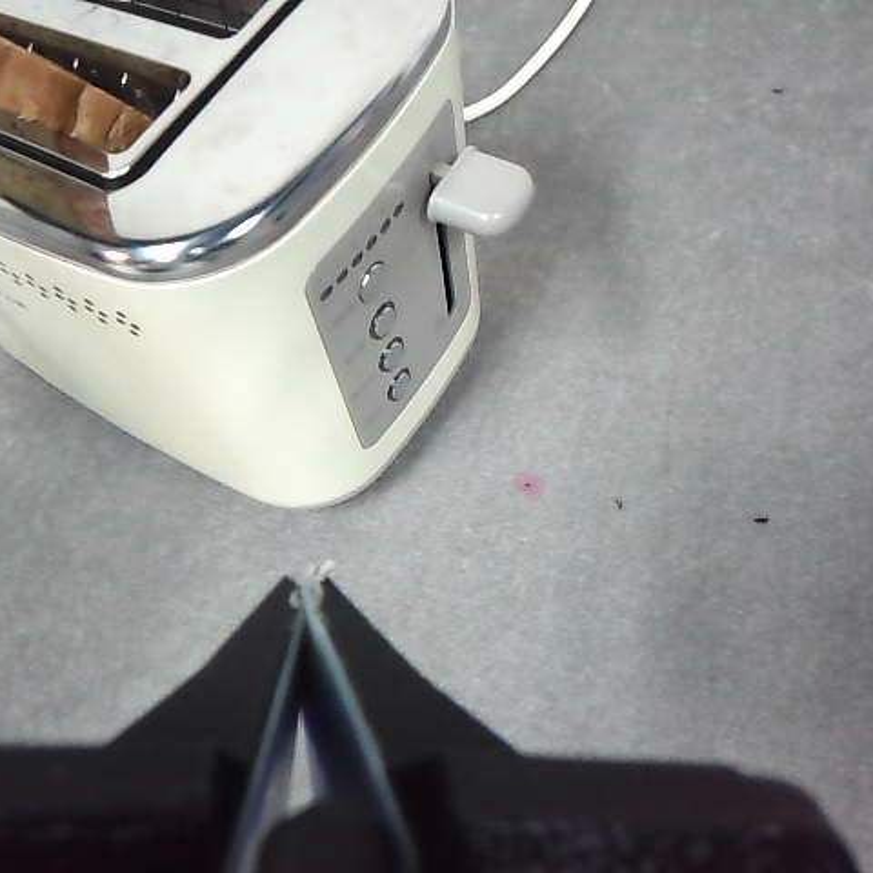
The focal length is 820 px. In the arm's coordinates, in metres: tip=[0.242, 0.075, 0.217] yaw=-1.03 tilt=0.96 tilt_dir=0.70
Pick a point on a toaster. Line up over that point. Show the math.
Toaster: pixel (246, 282)
Where the gripper would land: (436, 804)
Offset right in the picture: about -0.030 m
Offset up in the picture: about 0.109 m
Picture right, in the arm's axes = (cos(yaw), sin(yaw)) = (cos(-1.03), sin(-1.03)) = (0.515, -0.857)
Picture up, in the arm's axes = (-sin(yaw), cos(yaw)) = (0.857, 0.515)
Move = offset right * picture right + offset up * picture up = -0.030 * (0.515, -0.857) + 0.109 * (0.857, 0.515) = (0.078, 0.082) m
Target = tip + move = (0.242, 0.075) + (0.078, 0.082) = (0.320, 0.157) m
Length of the move = sqrt(0.078^2 + 0.082^2) = 0.113 m
Lined up to begin with (within 0.02 m)? 0.113 >= 0.02, so no
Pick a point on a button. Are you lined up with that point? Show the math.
Button: pixel (384, 319)
Where the gripper would land: (436, 804)
Offset right in the picture: about 0.002 m
Offset up in the picture: about 0.139 m
Picture right, in the arm's axes = (cos(yaw), sin(yaw)) = (cos(-1.03), sin(-1.03)) = (0.515, -0.857)
Picture up, in the arm's axes = (-sin(yaw), cos(yaw)) = (0.857, 0.515)
Move = offset right * picture right + offset up * picture up = 0.002 * (0.515, -0.857) + 0.139 * (0.857, 0.515) = (0.120, 0.070) m
Target = tip + move = (0.242, 0.075) + (0.120, 0.070) = (0.362, 0.145) m
Length of the move = sqrt(0.120^2 + 0.070^2) = 0.139 m
Lined up (within 0.02 m)? 0.139 >= 0.02, so no
